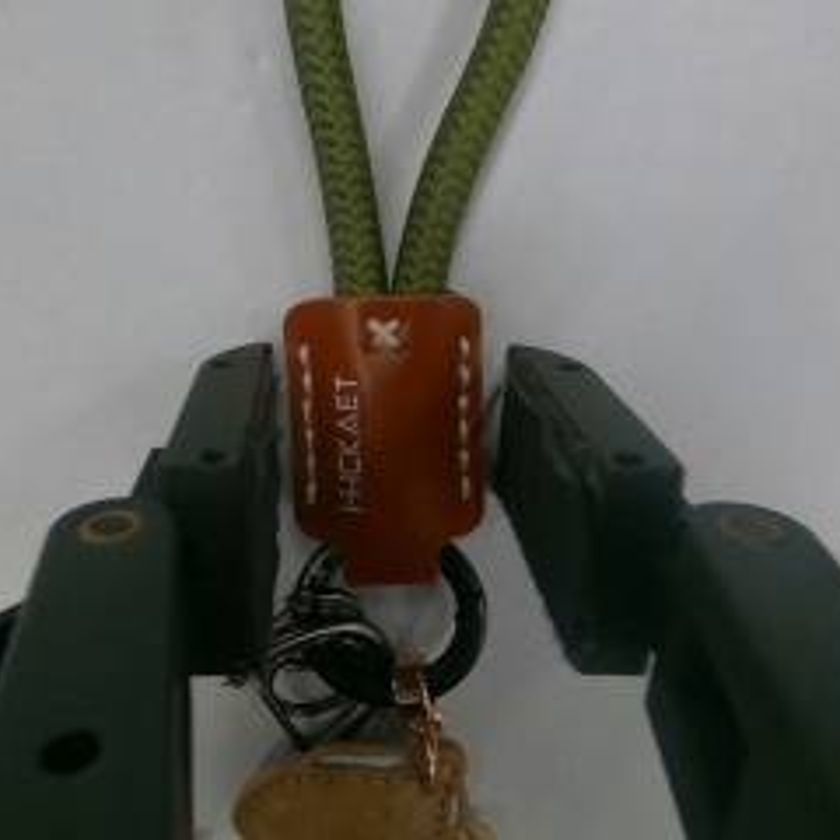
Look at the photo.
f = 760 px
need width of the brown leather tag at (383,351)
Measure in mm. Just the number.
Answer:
23
